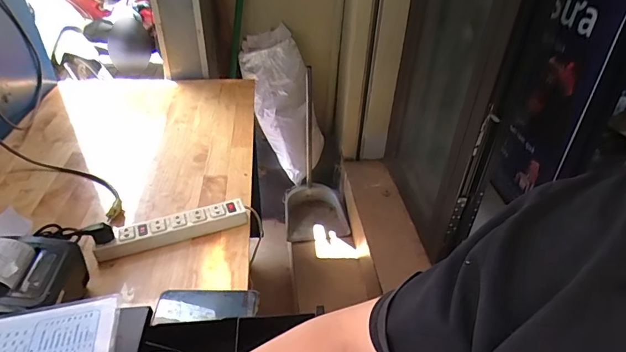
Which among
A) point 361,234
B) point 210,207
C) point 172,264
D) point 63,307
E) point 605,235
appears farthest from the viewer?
point 361,234

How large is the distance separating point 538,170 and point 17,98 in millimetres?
1529

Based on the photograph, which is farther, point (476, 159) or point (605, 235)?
point (476, 159)

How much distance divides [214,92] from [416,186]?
39.11 inches

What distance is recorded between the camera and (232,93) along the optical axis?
1.329m

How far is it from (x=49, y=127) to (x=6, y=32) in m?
0.309

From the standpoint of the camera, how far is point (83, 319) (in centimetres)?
56.1

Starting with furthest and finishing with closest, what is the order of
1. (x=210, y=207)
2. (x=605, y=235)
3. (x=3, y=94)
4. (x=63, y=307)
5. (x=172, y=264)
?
(x=3, y=94) > (x=210, y=207) > (x=172, y=264) > (x=63, y=307) > (x=605, y=235)

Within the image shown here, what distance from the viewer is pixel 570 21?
111.4cm

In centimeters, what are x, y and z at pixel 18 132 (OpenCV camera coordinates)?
(-78.5, -11.6, 109.6)

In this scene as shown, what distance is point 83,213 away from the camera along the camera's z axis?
88.8 cm

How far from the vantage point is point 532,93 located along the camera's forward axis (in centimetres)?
119.1

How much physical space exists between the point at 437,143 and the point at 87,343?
146.7 cm

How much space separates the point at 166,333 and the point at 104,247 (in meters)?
0.276

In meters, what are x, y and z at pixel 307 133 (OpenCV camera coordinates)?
(-0.025, -0.182, 1.770)

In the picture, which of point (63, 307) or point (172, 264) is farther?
point (172, 264)

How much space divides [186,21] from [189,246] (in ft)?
2.878

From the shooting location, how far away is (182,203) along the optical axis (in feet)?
3.058

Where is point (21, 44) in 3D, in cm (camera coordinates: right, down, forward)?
(-87.8, -39.6, 124.0)

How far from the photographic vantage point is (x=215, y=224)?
834mm

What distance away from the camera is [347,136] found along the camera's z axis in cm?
182.7

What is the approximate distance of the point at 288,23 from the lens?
2.249m

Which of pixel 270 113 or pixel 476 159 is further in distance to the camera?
pixel 270 113
